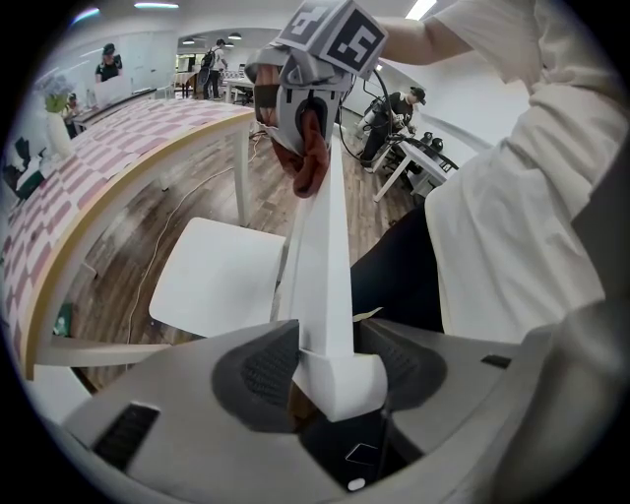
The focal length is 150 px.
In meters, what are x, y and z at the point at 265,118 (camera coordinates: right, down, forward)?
(-0.076, -0.171, 0.148)

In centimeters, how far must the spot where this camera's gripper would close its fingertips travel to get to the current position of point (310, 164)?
18.2

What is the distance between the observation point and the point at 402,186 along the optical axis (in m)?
2.63

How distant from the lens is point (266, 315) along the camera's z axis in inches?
16.71

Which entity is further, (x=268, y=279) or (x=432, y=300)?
(x=268, y=279)

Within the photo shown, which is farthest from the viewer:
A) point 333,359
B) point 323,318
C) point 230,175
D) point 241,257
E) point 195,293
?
point 230,175

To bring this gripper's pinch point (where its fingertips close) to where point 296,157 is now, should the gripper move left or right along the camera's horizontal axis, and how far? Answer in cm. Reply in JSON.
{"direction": "left", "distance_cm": 4.7}

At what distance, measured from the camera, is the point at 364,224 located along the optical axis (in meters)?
1.51

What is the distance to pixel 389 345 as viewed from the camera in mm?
62

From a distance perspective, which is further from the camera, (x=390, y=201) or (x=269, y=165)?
(x=390, y=201)

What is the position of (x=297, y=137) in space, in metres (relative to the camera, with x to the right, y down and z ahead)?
(-0.033, -0.144, 0.162)

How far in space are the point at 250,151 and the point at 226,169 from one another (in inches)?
21.52

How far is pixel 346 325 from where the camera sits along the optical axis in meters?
0.08

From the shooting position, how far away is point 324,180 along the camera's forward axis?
17.2cm

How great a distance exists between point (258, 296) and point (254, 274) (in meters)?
0.08

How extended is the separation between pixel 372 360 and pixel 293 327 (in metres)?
0.05

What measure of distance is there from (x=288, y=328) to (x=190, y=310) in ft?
1.57

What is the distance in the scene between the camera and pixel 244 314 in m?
0.40

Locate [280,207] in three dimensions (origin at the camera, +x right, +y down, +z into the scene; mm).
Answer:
(-398, -392, 1300)

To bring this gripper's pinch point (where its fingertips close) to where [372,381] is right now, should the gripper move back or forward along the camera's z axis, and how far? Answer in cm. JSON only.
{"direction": "back", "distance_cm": 5.3}

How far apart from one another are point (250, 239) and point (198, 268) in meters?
0.21

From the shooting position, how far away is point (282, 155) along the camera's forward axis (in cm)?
20.5

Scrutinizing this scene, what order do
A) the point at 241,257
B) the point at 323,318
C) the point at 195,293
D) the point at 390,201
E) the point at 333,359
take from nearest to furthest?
the point at 333,359
the point at 323,318
the point at 195,293
the point at 241,257
the point at 390,201

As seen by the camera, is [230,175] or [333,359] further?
[230,175]

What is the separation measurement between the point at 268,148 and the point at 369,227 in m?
1.75

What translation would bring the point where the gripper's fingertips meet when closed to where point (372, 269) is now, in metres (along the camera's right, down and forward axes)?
(0.116, -0.004, 0.254)

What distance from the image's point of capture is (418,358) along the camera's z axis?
1.75 inches
